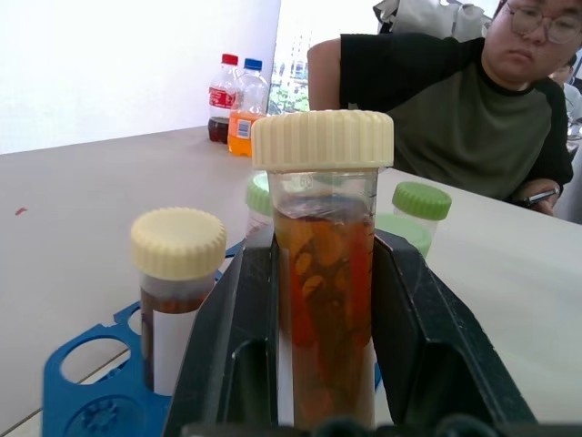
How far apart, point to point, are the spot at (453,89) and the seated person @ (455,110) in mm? 51
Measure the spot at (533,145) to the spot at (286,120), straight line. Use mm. 1031
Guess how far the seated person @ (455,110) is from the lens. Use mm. 882
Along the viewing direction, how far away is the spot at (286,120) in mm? 71
